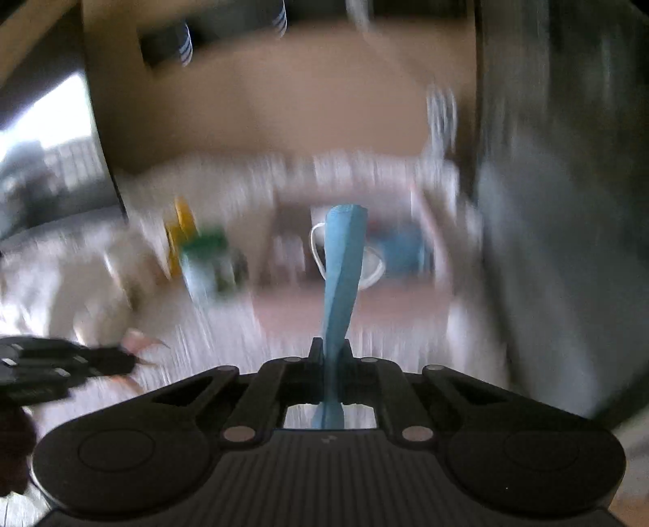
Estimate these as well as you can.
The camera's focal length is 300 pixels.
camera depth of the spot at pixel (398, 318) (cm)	29
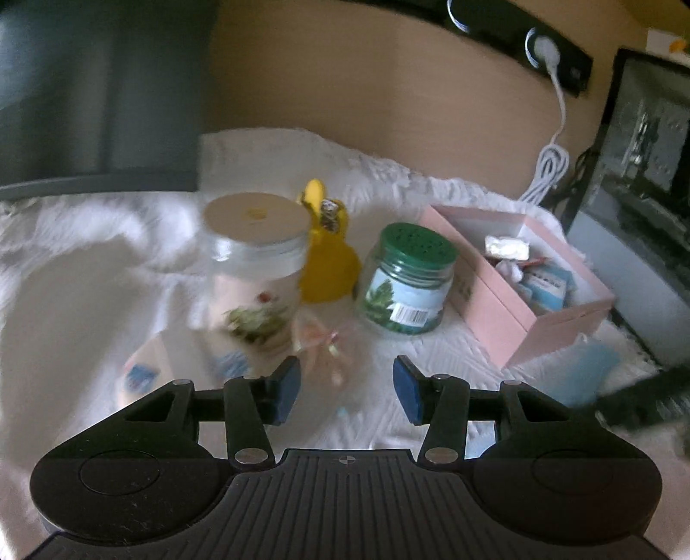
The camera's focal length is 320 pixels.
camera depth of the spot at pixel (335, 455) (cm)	6
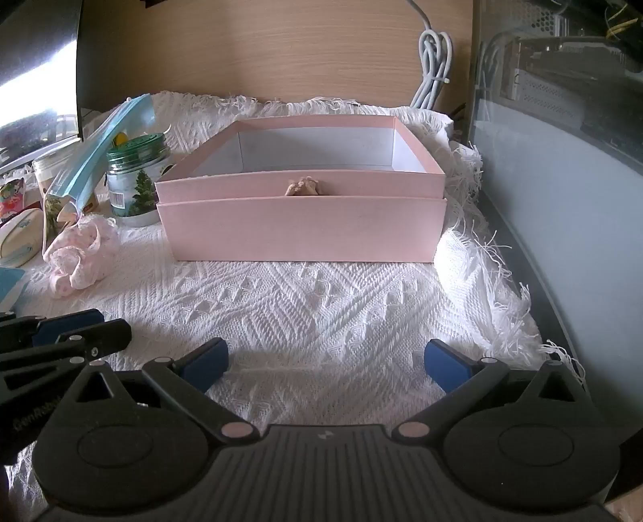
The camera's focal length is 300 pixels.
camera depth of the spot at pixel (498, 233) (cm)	19
